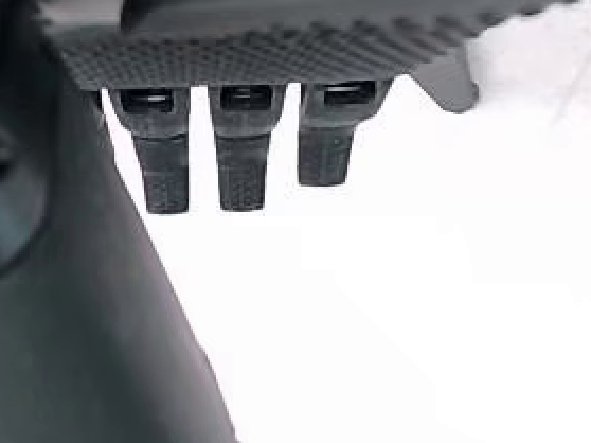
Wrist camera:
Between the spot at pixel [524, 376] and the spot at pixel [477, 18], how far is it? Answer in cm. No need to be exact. That's roughly 54 cm.
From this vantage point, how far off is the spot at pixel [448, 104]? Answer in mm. That's 632 mm.
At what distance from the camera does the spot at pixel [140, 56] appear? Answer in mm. Approximately 86 mm.
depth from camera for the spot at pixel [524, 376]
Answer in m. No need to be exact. The depth is 0.57 m.
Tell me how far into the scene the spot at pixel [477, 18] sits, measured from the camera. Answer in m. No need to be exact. It's roughly 0.08 m from the lens.
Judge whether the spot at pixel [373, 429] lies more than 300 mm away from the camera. Yes.
